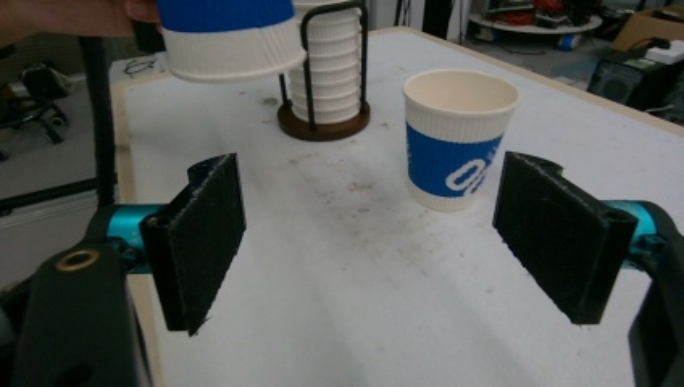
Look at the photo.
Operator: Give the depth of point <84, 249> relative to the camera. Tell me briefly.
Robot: Depth: 6.7 cm.
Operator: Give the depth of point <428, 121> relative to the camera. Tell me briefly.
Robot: Depth: 23.6 cm.
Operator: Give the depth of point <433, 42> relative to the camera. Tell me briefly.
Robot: Depth: 63.7 cm.
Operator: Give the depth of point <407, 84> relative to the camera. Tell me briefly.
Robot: Depth: 25.8 cm.
